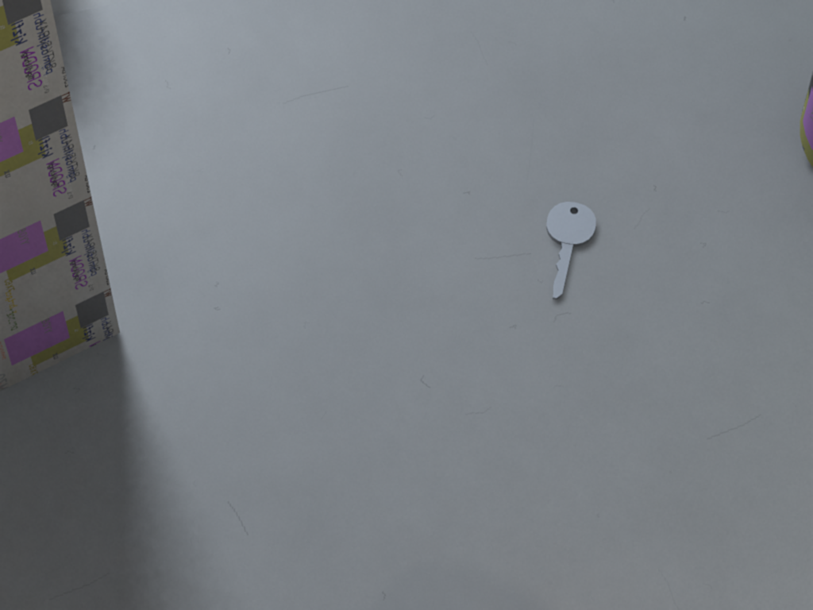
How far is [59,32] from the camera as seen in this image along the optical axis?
117.3 centimetres

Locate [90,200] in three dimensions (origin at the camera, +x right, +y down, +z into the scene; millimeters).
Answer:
(-134, -44, 985)

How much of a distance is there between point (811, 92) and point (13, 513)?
0.422 metres

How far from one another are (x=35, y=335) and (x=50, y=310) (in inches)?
0.67

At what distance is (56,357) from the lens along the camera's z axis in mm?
1073

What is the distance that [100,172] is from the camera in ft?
3.709

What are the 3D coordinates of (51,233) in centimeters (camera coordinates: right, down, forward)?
(-15.1, -3.0, 98.9)

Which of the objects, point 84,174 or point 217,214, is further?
point 217,214

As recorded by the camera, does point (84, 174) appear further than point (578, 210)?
No

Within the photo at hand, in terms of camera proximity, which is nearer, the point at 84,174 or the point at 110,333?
the point at 84,174

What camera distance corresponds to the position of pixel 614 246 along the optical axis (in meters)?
1.111

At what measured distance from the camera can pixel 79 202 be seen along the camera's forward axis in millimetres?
982

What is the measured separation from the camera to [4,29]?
864 mm

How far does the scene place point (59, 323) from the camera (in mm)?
1051

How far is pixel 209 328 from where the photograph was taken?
108.8 centimetres

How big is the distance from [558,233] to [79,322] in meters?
0.232

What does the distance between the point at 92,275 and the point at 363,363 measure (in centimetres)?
13.4

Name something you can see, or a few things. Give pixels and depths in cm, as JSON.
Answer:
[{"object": "key", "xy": [568, 235], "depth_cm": 111.0}]
